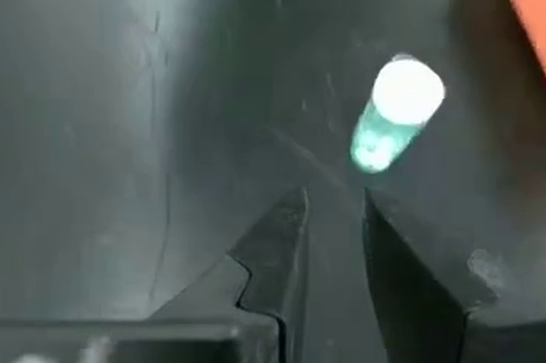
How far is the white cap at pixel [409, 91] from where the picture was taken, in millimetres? 202 mm
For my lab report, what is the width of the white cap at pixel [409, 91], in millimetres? 27 mm
